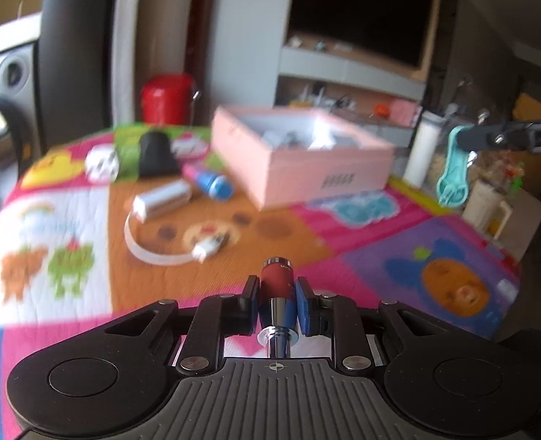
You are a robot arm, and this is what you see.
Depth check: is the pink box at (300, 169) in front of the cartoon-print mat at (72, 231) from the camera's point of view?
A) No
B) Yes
A
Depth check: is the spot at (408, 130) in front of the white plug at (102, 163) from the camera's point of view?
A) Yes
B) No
B
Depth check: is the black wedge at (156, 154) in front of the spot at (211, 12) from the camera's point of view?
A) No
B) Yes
B
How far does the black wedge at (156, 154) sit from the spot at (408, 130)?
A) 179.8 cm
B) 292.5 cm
B
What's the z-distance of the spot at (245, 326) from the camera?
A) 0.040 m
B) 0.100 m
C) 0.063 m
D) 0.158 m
B
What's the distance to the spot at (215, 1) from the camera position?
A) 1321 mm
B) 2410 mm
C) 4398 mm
A
